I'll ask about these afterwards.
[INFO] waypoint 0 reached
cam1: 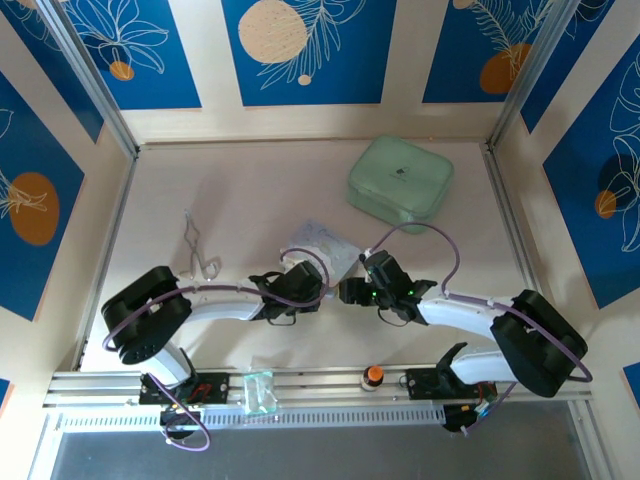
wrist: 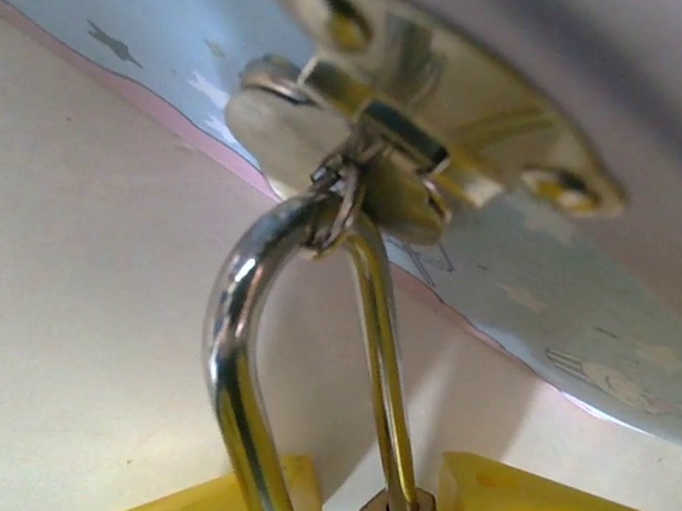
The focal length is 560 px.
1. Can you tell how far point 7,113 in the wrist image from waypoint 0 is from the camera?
approx. 9 cm
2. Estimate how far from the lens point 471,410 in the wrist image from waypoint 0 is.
approx. 10 cm
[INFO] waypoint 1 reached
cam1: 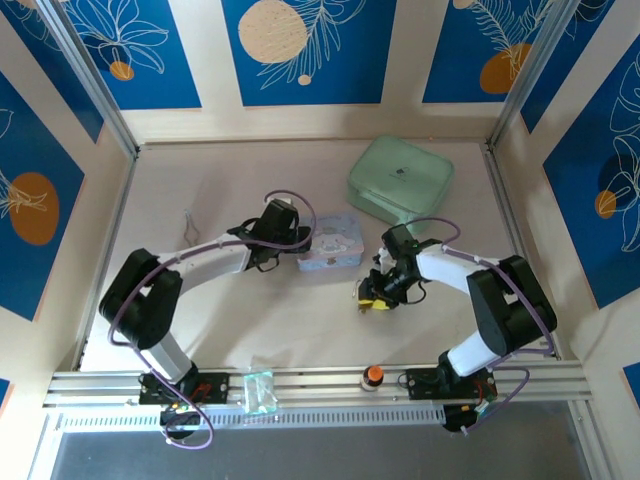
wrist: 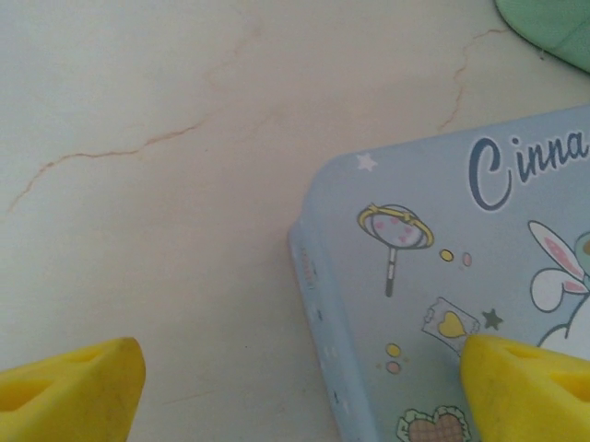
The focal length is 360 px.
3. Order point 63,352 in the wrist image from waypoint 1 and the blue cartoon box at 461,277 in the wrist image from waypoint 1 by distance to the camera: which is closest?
the blue cartoon box at 461,277 in the wrist image from waypoint 1
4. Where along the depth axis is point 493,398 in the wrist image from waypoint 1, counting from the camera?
approx. 8 cm
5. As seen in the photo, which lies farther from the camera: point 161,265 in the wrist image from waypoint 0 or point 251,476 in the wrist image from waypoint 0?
point 161,265 in the wrist image from waypoint 0
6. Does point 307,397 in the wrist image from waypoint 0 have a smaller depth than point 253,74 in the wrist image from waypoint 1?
yes
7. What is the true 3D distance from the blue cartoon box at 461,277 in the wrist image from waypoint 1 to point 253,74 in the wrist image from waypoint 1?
approx. 14 cm
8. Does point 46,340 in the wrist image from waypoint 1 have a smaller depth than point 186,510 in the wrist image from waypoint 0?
no
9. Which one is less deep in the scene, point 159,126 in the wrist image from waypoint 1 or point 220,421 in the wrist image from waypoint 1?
point 220,421 in the wrist image from waypoint 1
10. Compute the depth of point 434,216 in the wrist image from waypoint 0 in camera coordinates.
approx. 7 cm
